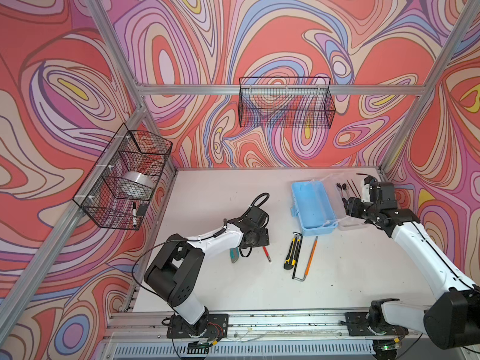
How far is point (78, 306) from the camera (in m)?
0.64
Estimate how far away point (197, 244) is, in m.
0.50
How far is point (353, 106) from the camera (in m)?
1.02
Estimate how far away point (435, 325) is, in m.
0.43
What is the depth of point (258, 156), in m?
1.22
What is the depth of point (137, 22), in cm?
75.2
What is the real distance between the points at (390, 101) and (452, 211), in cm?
52.9
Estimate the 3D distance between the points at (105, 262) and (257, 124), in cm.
82.9
